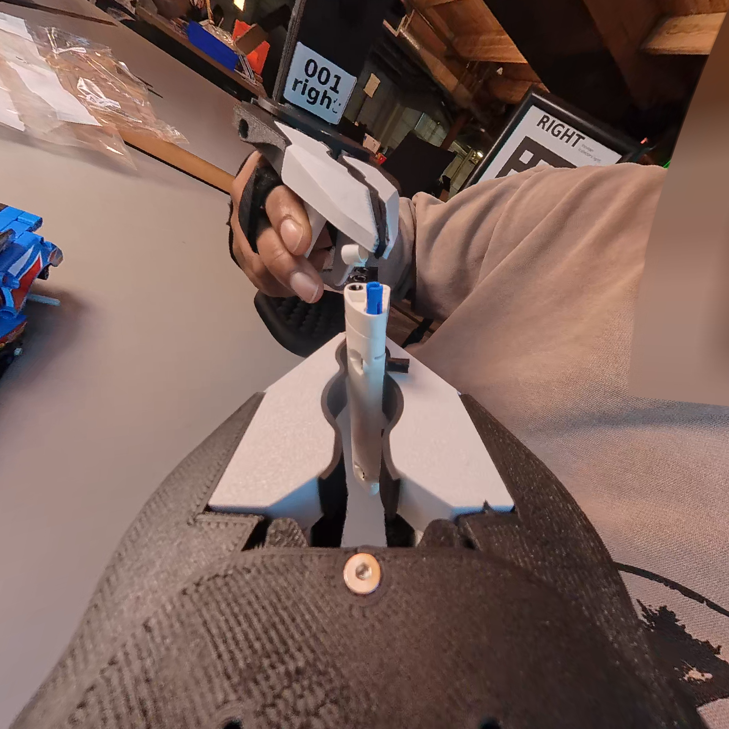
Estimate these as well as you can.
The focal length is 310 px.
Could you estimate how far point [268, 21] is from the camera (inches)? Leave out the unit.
83.6
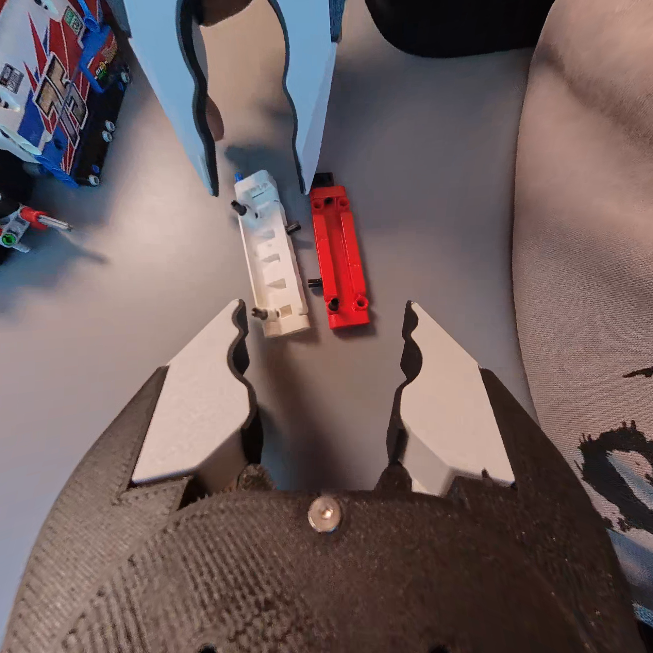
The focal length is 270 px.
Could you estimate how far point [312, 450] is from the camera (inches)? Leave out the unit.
5.7
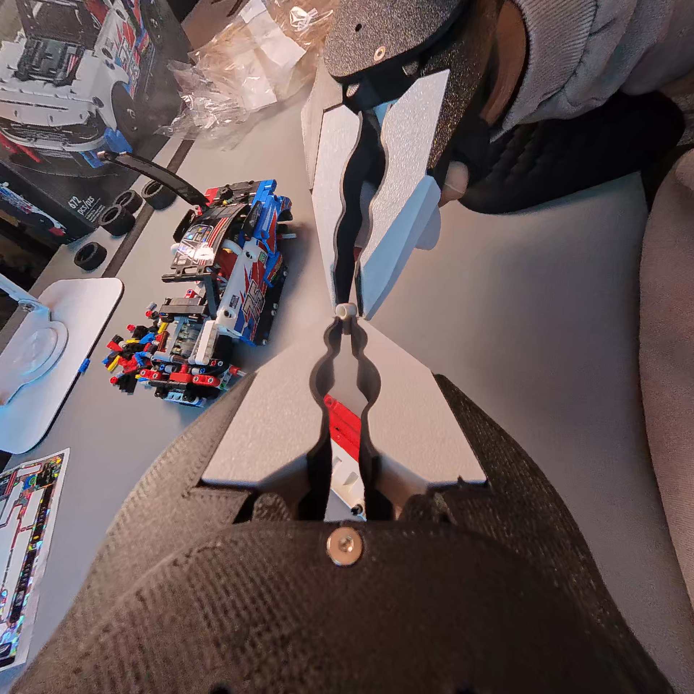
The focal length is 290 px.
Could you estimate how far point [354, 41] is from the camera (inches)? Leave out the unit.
5.3
